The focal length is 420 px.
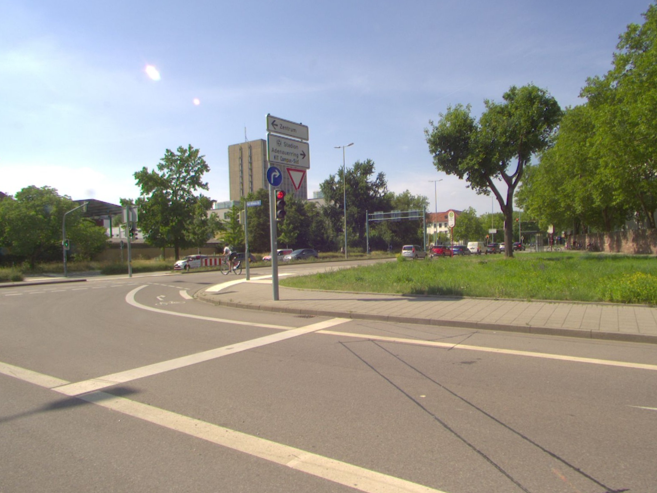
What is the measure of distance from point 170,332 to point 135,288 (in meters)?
10.2

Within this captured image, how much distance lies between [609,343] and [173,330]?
26.5 feet

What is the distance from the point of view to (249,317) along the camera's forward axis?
1051 centimetres

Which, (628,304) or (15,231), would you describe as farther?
(15,231)

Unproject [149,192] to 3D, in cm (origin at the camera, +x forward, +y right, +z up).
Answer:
(5569, -2281, 669)

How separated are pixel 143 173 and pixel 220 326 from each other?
48902 millimetres

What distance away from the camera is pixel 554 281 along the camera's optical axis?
12.4 metres

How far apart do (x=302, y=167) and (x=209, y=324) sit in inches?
227

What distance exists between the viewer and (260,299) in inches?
512

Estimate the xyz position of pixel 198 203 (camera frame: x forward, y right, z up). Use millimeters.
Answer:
(54690, -16368, 5281)

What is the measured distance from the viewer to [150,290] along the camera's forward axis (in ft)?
55.8

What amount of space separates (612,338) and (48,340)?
32.7 feet

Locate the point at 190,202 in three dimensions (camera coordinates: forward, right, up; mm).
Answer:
(57206, -18254, 5548)

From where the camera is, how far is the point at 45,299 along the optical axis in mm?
14812

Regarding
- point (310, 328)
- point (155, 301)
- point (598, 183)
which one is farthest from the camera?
point (598, 183)

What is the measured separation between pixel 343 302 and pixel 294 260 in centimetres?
2798

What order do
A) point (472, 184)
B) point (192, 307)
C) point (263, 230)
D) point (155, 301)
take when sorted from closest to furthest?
point (192, 307) → point (155, 301) → point (472, 184) → point (263, 230)

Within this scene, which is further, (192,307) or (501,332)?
(192,307)

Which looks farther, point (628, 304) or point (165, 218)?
point (165, 218)

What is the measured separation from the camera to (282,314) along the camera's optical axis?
35.0 ft

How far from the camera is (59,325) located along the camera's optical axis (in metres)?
9.72

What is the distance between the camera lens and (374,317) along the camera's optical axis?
961cm

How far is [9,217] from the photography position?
3959 centimetres
